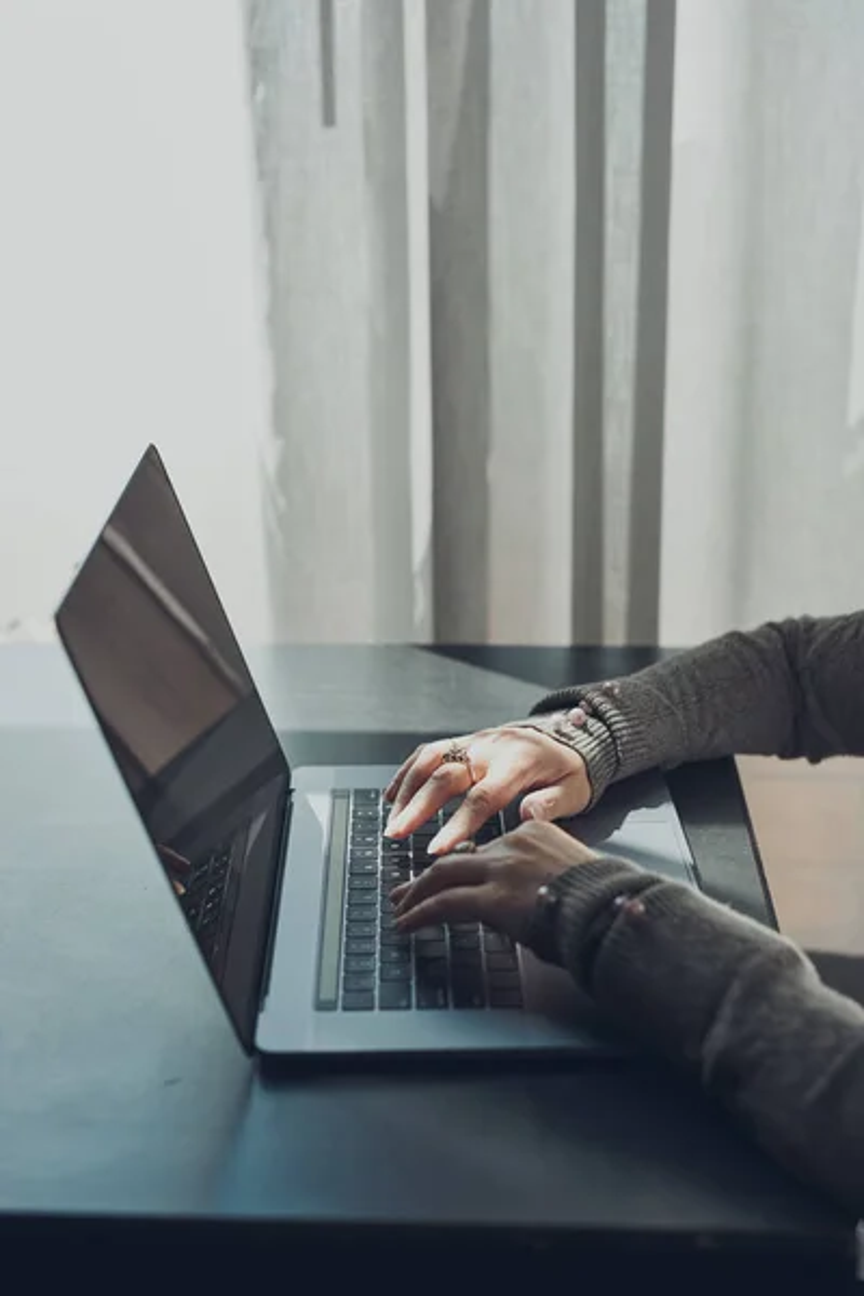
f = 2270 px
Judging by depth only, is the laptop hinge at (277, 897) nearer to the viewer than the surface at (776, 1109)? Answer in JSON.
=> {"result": false}
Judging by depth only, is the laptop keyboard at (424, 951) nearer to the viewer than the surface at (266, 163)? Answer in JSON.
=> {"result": true}
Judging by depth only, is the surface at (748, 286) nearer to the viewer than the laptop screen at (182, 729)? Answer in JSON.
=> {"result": false}
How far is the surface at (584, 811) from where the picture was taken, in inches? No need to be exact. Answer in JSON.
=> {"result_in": 61}
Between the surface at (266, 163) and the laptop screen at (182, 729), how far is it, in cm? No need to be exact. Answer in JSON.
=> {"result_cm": 77}
